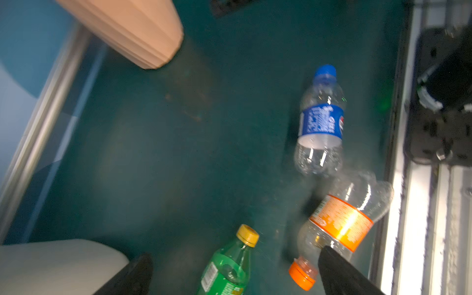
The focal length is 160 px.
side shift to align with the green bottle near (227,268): Left by 0.4 centimetres.
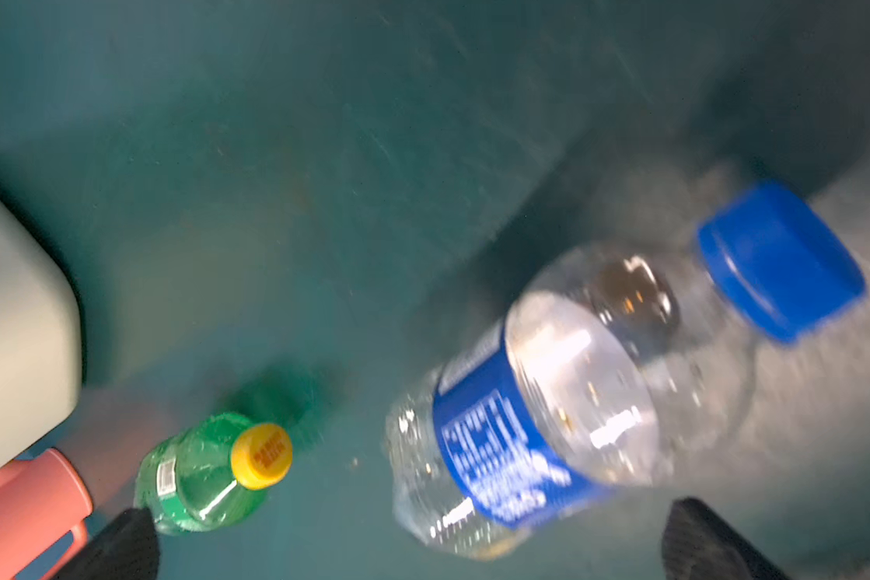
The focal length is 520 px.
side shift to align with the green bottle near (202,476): Left by 10.8 centimetres.
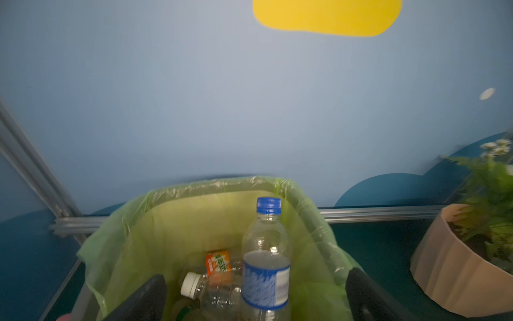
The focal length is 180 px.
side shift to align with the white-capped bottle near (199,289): Left by 8.0 centimetres.
